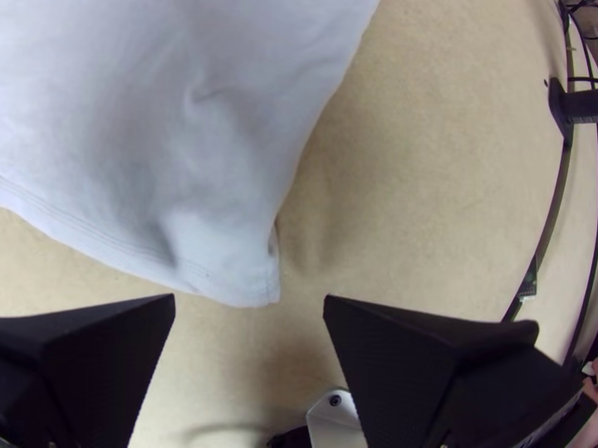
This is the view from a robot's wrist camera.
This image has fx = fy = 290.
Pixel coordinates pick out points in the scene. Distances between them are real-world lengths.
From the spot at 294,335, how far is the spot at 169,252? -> Approximately 3.0 inches
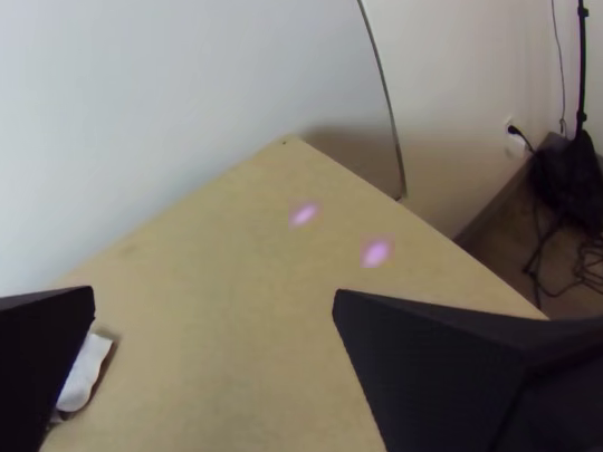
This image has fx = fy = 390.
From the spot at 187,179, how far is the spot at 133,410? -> Approximately 15.4 inches
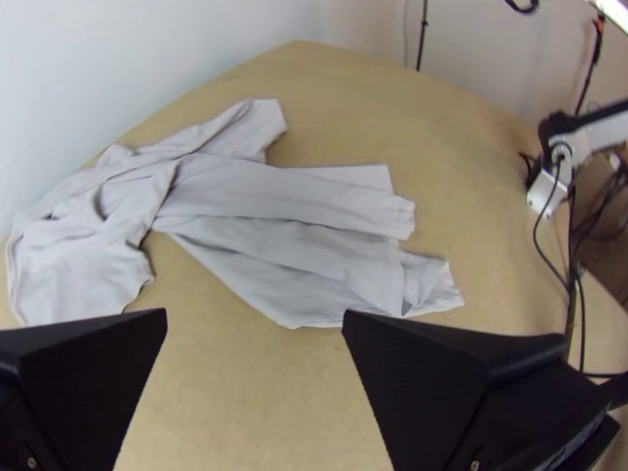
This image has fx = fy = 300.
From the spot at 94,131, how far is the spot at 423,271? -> Approximately 22.5 inches
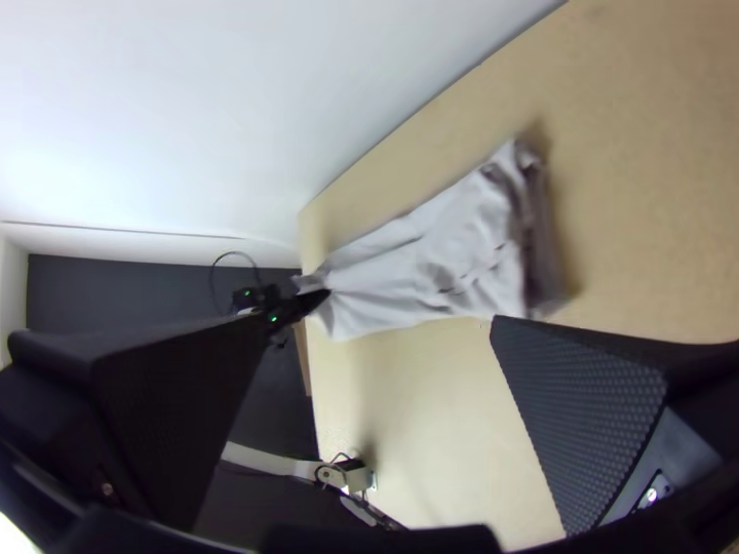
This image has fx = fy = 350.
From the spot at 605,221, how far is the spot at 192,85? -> Approximately 22.8 inches
